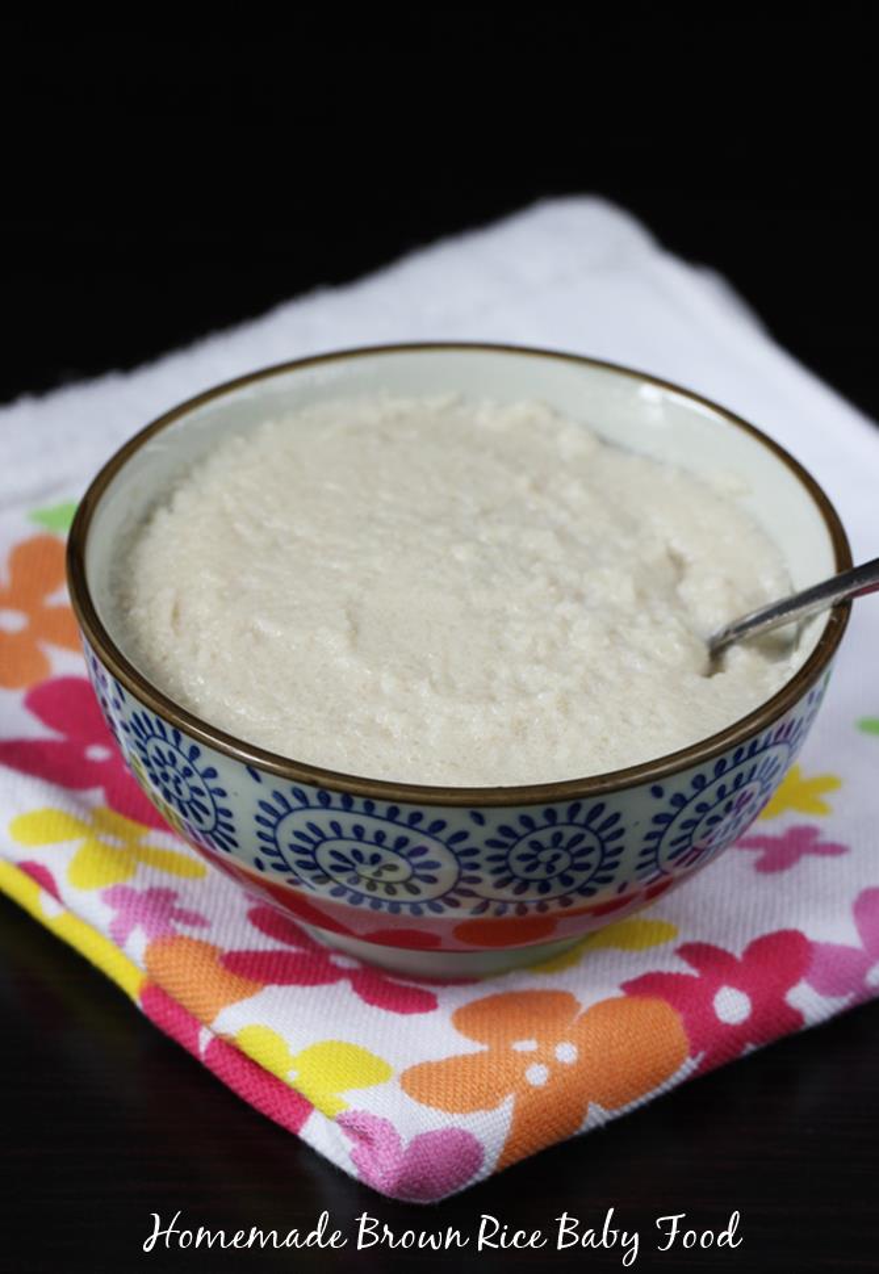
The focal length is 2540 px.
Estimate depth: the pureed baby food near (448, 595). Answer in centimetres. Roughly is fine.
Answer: The camera is 41 centimetres from the pureed baby food near (448, 595).
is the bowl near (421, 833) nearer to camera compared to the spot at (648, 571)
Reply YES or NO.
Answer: YES
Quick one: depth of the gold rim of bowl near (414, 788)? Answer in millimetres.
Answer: It's about 357 millimetres away.
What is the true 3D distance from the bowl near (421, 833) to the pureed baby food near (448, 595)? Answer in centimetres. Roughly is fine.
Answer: That's roughly 6 centimetres.
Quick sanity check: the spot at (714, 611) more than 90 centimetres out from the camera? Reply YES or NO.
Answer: NO
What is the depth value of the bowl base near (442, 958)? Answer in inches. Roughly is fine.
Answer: 16 inches.
